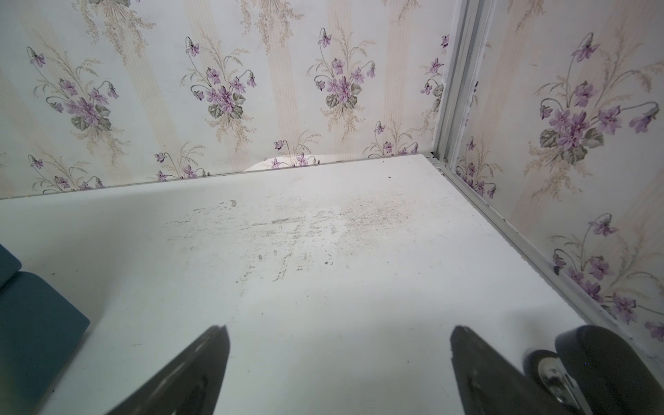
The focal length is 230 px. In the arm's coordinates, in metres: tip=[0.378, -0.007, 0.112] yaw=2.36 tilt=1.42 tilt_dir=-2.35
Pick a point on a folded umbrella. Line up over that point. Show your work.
Folded umbrella: pixel (610, 374)
Going straight down, the gripper lands: below the image
Error right in the image ≈ 0.146 m
Error up in the image ≈ 0.005 m
Image right, in the arm's axes = (cos(yaw), sin(yaw)) = (cos(2.36), sin(2.36)) = (-0.710, 0.704)
Image up, in the arm's axes = (-sin(yaw), cos(yaw)) = (-0.704, -0.710)
Move = error right * image right + error up * image up = 0.146 * (-0.710, 0.704) + 0.005 * (-0.704, -0.710) = (-0.107, 0.099) m
Goal = tip + move = (0.378, -0.007) + (-0.107, 0.099) = (0.271, 0.092) m
Length of the move = sqrt((-0.107)^2 + 0.099^2) = 0.146 m
Lined up before the move (within 0.02 m)? 0.146 >= 0.02, so no
